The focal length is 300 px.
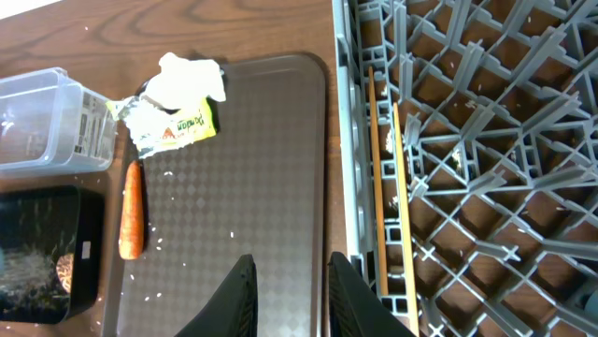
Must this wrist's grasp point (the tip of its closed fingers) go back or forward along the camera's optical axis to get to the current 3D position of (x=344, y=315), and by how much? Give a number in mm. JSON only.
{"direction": "back", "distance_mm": 24}

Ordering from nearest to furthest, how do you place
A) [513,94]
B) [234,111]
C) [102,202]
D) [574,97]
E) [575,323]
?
1. [574,97]
2. [575,323]
3. [513,94]
4. [234,111]
5. [102,202]

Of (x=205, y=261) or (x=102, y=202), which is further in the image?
(x=102, y=202)

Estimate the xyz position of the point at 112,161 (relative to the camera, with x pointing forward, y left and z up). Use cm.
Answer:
(46.4, 28.3, 0.8)

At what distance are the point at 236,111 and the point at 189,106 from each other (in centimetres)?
7.1

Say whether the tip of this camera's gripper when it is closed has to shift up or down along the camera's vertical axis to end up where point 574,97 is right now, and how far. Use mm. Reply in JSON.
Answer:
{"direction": "up", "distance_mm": 82}

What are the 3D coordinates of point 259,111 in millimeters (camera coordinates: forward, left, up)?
(395, 48, 71)

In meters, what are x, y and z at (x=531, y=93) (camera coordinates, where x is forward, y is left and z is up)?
(0.292, -0.229, 0.072)

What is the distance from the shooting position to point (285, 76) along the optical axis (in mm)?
392

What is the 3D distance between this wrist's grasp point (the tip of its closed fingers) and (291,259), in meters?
0.261

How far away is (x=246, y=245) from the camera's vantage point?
14.44 inches

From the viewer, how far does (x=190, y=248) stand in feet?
1.282

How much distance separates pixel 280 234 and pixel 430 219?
164 mm

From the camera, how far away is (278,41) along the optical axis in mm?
409

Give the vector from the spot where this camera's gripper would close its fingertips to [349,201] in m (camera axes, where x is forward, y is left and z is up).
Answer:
(0.146, -0.043, 0.007)

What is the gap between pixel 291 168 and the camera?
14.42 inches

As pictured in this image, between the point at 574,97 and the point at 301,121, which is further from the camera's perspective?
the point at 301,121

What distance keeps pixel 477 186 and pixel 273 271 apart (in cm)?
22.9

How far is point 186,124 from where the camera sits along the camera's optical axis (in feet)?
1.370

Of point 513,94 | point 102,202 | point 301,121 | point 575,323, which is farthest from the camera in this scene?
point 102,202

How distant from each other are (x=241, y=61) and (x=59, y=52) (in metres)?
0.399

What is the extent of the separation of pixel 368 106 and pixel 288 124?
3.96 inches

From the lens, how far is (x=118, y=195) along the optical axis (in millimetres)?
450

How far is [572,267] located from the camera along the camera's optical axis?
264 millimetres

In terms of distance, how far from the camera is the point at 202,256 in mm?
383

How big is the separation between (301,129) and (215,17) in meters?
0.235
